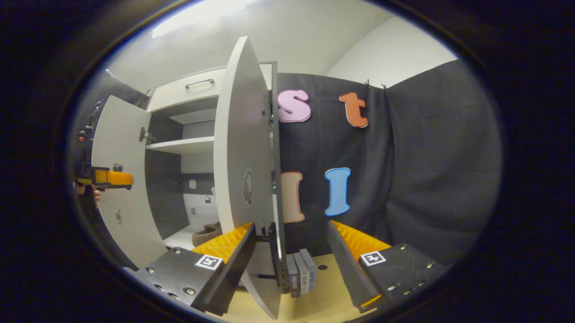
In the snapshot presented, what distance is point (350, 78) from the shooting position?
1694 millimetres

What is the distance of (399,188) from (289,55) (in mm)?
2795

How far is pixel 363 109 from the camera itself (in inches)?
30.95

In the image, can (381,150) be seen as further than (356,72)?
No

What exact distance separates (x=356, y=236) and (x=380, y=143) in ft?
2.726

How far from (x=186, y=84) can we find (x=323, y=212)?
3.120 ft

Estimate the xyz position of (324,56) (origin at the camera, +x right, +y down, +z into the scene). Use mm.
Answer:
(672, -2299, 1933)

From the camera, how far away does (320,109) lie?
30.11 inches

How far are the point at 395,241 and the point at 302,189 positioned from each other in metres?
0.762

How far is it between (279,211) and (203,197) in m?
0.488

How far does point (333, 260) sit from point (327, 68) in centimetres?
344.9

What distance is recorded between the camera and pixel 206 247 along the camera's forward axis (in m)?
0.084

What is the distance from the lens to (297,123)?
0.747 metres

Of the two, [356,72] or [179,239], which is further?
[356,72]

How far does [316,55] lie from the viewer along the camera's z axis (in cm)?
192.2

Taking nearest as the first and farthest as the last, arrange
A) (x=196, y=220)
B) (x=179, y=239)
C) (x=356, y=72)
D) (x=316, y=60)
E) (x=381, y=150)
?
1. (x=179, y=239)
2. (x=196, y=220)
3. (x=381, y=150)
4. (x=356, y=72)
5. (x=316, y=60)

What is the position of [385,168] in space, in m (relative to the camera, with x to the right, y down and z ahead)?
(0.584, 0.025, 0.732)

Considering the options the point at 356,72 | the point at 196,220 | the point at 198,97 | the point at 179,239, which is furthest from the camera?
the point at 356,72

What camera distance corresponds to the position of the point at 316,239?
2.403 ft

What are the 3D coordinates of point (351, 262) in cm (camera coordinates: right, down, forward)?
(4.2, 7.5, 6.8)

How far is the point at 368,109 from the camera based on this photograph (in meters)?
0.787

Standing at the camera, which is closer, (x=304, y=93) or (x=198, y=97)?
(x=198, y=97)

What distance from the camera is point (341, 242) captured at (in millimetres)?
98
